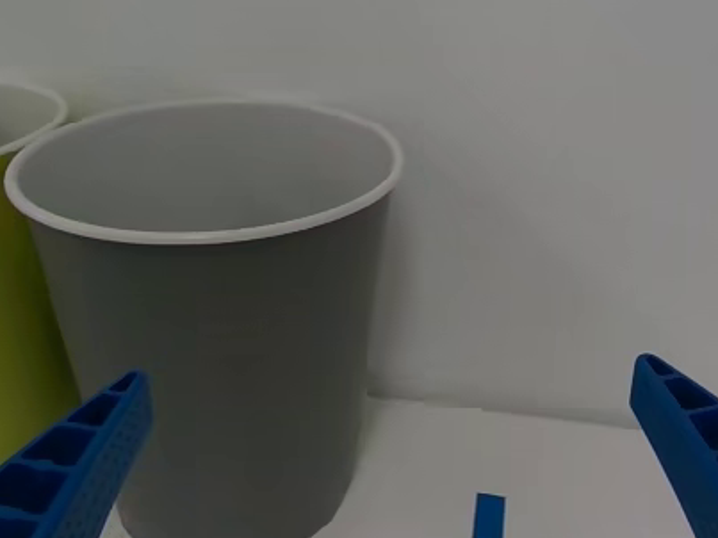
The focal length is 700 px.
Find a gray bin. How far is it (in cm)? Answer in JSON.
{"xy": [244, 273], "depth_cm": 31.1}
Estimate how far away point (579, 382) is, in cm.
53.0
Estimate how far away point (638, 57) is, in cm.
43.1
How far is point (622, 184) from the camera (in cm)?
46.5
